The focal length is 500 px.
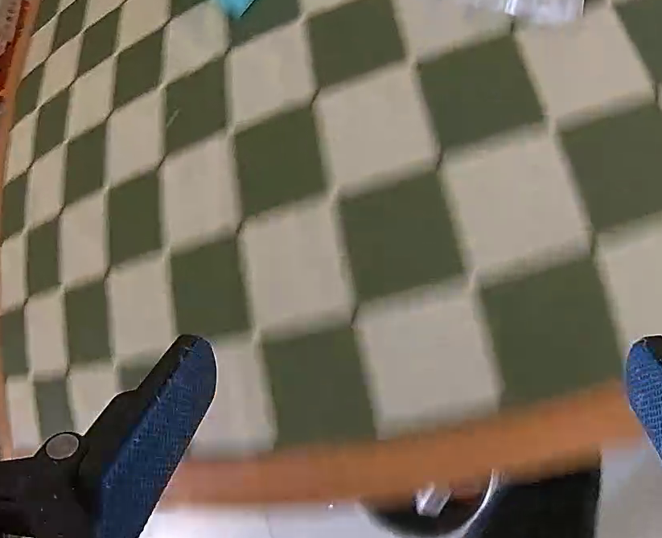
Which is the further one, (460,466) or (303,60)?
(303,60)

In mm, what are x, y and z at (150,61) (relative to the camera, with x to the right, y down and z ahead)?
(-192, -202, 455)

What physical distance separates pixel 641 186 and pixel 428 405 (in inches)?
7.45

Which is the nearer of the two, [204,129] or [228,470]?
[228,470]

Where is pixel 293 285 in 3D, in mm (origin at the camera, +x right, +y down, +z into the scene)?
(-26, 11, 344)

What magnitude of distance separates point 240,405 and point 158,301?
11.3 centimetres

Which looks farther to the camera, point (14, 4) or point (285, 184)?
point (14, 4)

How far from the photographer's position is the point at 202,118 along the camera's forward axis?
407 mm

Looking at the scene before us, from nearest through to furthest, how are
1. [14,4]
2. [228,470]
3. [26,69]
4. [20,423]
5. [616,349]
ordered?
[616,349]
[228,470]
[20,423]
[26,69]
[14,4]

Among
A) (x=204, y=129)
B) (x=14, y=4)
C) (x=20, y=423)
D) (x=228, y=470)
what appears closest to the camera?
(x=228, y=470)

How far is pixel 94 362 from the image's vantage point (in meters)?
0.418

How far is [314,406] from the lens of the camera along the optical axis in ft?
1.065

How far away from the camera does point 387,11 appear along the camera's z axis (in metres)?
0.350

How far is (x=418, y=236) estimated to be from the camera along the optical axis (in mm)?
313

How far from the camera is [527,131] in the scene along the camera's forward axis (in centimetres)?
29.3

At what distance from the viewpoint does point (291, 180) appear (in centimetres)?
35.8

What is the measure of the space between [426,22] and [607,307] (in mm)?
242

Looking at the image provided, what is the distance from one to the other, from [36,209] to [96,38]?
21.3cm

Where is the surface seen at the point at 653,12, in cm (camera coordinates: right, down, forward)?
(22.4, -17.9, 26.3)

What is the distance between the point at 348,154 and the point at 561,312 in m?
0.178

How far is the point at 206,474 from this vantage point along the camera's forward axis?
13.85 inches

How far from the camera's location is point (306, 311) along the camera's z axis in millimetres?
337

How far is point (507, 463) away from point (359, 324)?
0.128 meters
